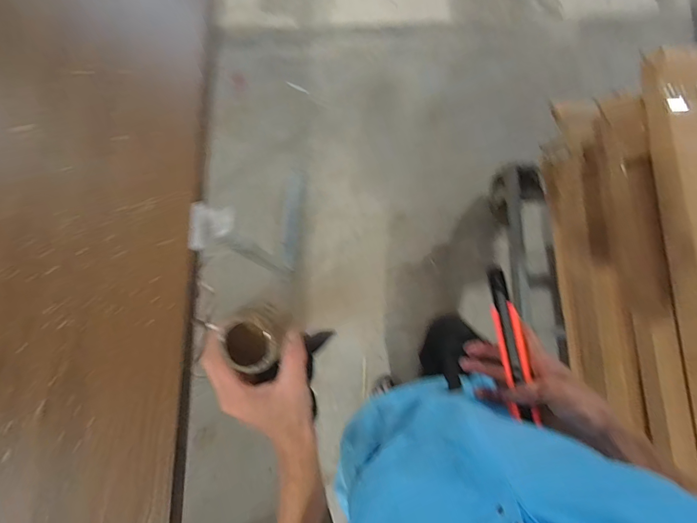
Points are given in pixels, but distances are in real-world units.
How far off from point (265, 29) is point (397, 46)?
0.57 metres

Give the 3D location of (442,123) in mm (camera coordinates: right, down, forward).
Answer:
(371, -540, 1500)

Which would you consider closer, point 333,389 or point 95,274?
point 95,274

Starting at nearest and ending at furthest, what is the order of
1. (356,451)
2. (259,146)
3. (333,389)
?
(356,451), (333,389), (259,146)

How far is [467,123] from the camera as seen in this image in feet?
4.75

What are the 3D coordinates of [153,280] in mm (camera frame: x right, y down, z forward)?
(-301, 29, 617)

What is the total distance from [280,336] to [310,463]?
0.481ft

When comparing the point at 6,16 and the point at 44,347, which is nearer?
the point at 44,347

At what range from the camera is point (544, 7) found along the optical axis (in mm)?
1587

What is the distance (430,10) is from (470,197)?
99.9cm

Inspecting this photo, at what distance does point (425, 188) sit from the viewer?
1.46 meters

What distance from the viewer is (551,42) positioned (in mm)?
1598

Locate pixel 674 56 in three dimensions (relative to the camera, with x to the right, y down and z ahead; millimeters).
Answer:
(651, -408, 742)

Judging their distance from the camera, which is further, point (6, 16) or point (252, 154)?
point (252, 154)

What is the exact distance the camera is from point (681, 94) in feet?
2.42

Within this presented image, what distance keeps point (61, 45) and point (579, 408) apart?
1.15 m

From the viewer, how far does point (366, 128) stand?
5.078 feet

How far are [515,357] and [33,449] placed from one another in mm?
687

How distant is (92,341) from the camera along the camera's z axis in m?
0.62

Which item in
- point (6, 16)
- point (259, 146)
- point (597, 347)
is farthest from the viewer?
point (259, 146)

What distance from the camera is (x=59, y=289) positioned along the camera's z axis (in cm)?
64.2

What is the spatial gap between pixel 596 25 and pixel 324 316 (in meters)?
1.83

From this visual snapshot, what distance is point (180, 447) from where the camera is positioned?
59.2cm
